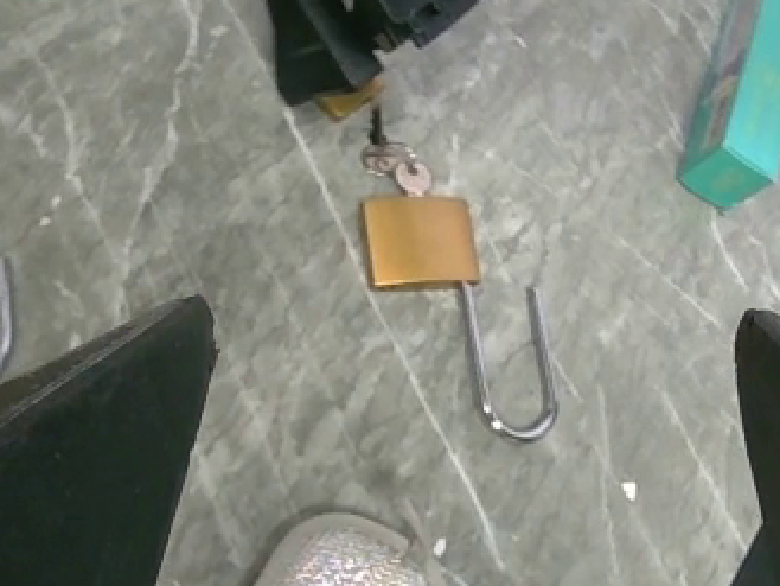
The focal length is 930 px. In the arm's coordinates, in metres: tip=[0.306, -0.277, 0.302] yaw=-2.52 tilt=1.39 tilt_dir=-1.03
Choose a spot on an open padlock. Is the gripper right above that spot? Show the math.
Open padlock: pixel (420, 238)
Where the gripper would land: (216, 553)
Offset right in the image ~ 0.073 m
Offset up in the image ~ 0.152 m
Image right, in the arm's axes = (cos(yaw), sin(yaw)) = (cos(-2.52), sin(-2.52)) = (-0.813, -0.582)
Image up, in the arm's axes = (-sin(yaw), cos(yaw)) = (0.582, -0.813)
Move = offset right * image right + offset up * image up = 0.073 * (-0.813, -0.582) + 0.152 * (0.582, -0.813) = (0.029, -0.166) m
Target = tip + move = (0.306, -0.277) + (0.029, -0.166) = (0.335, -0.443) m
Distance to move = sqrt(0.029**2 + (-0.166)**2) = 0.169 m
Lined up (within 0.02 m)? 0.169 >= 0.02, so no
